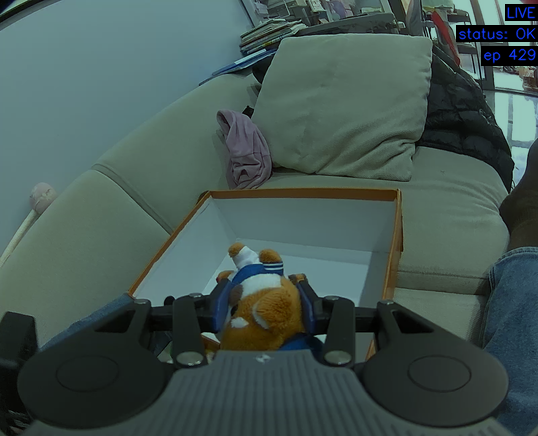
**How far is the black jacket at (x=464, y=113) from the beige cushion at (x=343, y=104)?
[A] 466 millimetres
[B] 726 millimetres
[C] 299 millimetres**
[C]

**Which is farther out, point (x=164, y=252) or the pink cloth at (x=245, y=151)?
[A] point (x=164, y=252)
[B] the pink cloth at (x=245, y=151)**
[B]

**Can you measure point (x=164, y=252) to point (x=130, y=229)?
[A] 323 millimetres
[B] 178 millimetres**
[B]

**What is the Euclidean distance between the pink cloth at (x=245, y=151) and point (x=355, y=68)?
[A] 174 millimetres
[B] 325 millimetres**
[B]

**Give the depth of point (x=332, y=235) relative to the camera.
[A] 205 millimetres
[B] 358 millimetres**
[B]

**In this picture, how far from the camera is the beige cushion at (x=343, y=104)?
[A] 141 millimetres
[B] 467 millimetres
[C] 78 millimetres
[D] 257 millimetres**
[B]

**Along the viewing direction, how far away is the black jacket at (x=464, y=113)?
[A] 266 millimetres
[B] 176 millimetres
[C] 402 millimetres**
[C]

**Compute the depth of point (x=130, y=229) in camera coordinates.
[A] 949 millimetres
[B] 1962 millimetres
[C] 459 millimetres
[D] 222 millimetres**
[C]

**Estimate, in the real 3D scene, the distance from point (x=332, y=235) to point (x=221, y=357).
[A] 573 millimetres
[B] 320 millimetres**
[B]

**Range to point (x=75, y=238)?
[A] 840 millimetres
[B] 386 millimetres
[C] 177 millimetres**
[B]

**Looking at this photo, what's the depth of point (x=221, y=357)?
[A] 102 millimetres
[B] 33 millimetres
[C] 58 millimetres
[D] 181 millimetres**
[C]

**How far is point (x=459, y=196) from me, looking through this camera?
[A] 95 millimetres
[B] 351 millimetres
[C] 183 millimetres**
[B]

